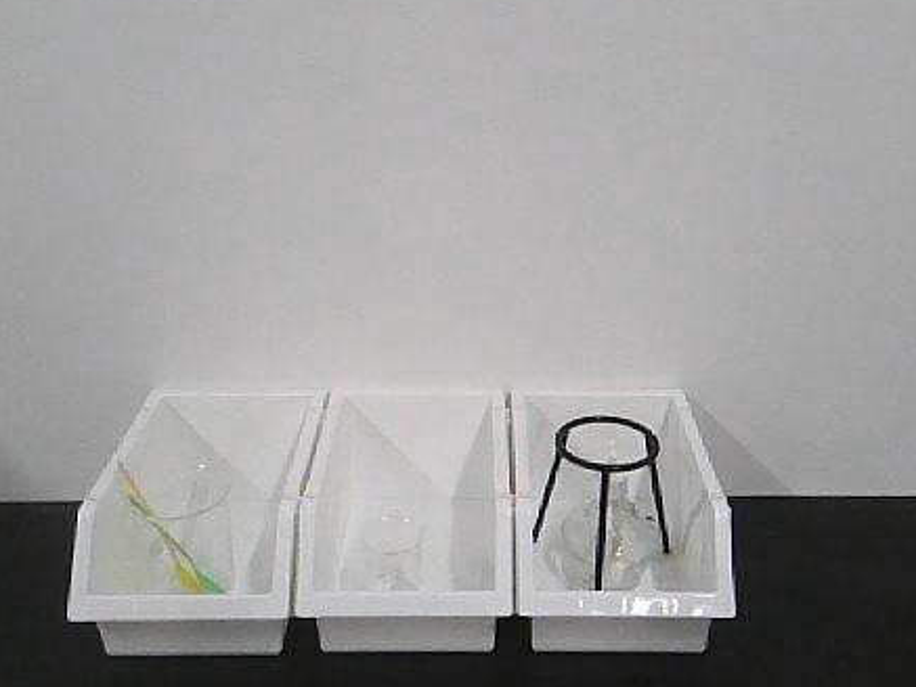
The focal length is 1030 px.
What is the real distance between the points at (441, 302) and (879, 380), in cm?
39.8
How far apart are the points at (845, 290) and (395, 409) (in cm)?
40.4
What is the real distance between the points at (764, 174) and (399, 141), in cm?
29.7
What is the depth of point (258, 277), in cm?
87.0
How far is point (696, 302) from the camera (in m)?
0.881
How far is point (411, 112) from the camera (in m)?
0.816
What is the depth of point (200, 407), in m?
0.908
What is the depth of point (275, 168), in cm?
83.3
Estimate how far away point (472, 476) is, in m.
0.939
